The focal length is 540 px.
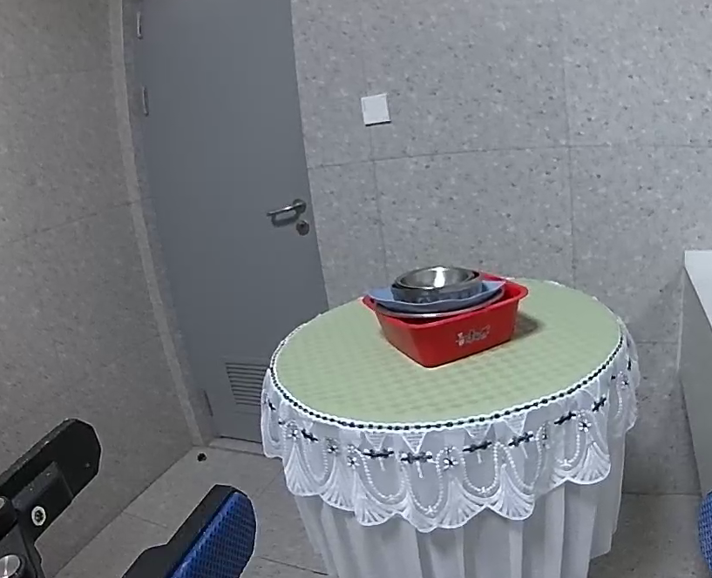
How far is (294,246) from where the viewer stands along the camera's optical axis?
1.91 meters

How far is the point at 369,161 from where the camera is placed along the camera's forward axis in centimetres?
166.2

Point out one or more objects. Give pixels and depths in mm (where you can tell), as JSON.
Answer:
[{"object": "steel bowl", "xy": [434, 281]}, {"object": "round table", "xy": [327, 373], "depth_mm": 790}, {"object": "red plastic basin", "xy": [452, 329], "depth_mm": 751}]

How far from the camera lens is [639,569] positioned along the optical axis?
119.2 centimetres

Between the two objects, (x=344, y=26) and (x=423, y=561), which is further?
(x=344, y=26)

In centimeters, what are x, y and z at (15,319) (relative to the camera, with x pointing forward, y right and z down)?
(169.6, -127.4, 6.8)

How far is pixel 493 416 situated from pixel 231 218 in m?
1.60

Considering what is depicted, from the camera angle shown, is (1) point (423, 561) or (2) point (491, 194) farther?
(2) point (491, 194)

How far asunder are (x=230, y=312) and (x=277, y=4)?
118.0cm

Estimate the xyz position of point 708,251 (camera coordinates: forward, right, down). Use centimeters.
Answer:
(126.8, 97.0, -13.0)

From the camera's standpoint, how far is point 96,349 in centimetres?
202.6

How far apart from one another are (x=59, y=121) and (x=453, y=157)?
5.072ft

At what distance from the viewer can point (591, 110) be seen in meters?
1.33

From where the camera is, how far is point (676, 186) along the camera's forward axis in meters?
1.27

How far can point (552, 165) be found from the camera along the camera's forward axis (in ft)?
4.65

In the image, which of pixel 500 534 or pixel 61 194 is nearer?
pixel 500 534

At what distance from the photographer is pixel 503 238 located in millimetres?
1534

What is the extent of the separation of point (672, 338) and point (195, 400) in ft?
6.47
